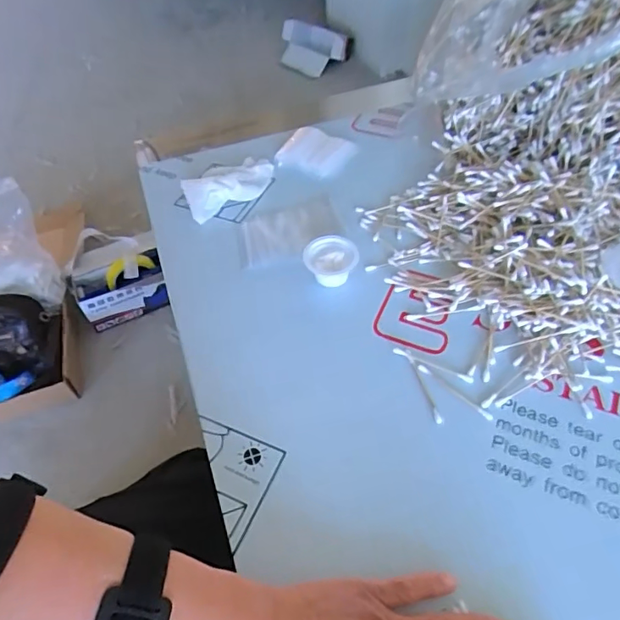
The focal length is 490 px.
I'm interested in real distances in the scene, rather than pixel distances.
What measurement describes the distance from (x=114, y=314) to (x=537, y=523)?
35.39 inches

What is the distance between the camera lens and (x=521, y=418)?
0.40 m

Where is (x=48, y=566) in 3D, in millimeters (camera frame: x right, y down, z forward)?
(-128, 126, 242)

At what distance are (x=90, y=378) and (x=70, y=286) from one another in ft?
0.66

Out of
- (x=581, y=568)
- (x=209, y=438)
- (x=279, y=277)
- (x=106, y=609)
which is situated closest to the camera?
(x=106, y=609)

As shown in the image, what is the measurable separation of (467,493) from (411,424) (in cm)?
6.6

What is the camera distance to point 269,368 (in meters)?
0.44

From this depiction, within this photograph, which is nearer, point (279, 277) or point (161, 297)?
point (279, 277)

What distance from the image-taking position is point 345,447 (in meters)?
0.40

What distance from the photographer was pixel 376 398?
0.42m

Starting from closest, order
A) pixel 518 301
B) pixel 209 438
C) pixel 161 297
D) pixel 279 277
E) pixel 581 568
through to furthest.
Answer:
pixel 581 568
pixel 209 438
pixel 518 301
pixel 279 277
pixel 161 297

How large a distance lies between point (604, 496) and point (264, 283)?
13.38 inches

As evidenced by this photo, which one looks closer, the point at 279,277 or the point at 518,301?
the point at 518,301

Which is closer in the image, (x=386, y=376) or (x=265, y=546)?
(x=265, y=546)

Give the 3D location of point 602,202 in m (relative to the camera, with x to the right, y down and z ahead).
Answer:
(0.283, -0.104, 0.478)

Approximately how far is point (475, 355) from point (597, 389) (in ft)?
0.33

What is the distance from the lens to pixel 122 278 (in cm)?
100.1

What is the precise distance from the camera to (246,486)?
1.255 ft

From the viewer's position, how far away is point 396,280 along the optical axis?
1.632ft

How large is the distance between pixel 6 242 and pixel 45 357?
0.742ft

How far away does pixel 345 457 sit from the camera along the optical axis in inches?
15.57

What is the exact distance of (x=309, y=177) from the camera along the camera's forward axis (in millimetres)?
607

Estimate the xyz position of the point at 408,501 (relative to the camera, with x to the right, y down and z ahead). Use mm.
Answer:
(75, 146, 376)
